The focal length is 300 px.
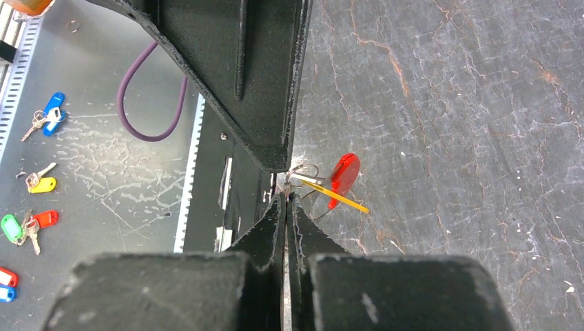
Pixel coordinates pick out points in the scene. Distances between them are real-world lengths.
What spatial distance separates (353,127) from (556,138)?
234mm

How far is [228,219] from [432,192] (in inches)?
10.15

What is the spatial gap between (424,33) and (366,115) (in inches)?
5.58

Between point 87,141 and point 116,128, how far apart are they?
0.053m

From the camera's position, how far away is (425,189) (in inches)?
14.17

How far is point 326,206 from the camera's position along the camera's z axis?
37.7cm

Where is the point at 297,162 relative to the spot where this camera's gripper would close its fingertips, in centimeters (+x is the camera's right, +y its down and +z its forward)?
(1.0, -2.2, 24.7)

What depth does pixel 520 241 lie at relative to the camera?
329 mm

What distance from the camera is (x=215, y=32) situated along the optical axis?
4.39 inches

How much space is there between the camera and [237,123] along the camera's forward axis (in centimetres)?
12.1

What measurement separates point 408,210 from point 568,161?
187mm

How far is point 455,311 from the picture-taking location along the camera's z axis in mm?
30

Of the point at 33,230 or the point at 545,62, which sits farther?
the point at 33,230

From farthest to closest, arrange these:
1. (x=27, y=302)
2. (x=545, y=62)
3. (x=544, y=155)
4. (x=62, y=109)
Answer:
(x=62, y=109) → (x=27, y=302) → (x=545, y=62) → (x=544, y=155)

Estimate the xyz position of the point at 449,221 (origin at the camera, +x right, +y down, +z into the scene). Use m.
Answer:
(0.186, 0.065, 0.347)

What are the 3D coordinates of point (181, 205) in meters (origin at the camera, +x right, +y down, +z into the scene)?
(-0.150, 0.053, 0.410)

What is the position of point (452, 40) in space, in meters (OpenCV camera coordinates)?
(0.217, -0.169, 0.396)

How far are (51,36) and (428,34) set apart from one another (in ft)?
2.065

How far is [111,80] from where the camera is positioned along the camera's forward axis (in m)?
0.482

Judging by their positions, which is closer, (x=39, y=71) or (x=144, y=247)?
(x=144, y=247)

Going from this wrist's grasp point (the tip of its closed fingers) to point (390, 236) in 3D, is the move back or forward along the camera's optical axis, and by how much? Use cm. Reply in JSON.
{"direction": "forward", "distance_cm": 20.6}

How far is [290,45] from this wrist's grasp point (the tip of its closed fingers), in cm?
7.2

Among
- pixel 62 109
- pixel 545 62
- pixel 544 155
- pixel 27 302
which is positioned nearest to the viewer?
pixel 544 155

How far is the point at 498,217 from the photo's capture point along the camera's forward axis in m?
0.339

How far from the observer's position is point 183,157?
42.6cm

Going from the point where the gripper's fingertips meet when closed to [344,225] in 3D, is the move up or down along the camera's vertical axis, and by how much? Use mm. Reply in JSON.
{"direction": "down", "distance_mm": 56}

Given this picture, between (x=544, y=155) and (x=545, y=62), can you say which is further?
(x=545, y=62)
